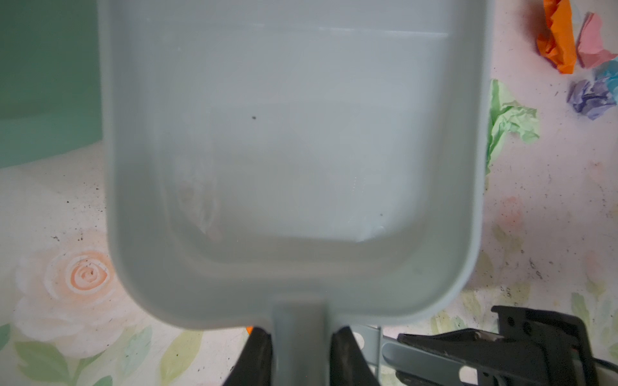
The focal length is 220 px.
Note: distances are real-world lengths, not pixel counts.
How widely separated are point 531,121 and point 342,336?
1.157 ft

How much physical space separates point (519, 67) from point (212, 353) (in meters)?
0.499

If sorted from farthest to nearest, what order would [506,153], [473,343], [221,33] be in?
[506,153] > [473,343] > [221,33]

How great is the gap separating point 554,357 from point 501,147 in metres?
0.225

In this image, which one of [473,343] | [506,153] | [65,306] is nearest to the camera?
[473,343]

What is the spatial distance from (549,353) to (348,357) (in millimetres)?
169

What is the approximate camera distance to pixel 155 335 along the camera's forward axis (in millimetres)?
194

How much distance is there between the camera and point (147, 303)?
6.8 centimetres

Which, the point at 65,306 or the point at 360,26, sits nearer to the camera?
the point at 360,26

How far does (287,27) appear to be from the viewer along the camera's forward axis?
0.074 m

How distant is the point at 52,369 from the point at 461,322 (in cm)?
40.3

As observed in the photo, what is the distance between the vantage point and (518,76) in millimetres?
301

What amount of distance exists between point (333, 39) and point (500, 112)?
0.302 meters

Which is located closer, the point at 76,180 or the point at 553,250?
the point at 76,180

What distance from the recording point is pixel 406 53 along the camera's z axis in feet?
0.253

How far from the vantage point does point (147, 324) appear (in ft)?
0.635

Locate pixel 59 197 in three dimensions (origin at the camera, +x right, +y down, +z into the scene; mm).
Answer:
(-208, 10, 186)

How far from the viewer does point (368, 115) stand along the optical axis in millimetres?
80

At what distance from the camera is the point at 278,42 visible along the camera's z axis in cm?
7.5

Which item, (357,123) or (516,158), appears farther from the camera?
(516,158)

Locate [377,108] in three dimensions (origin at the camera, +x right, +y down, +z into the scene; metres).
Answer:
(0.028, -0.026, 0.080)

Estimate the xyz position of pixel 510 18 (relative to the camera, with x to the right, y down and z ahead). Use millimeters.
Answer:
(294, -219, 304)

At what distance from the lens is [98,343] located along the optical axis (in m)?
0.185
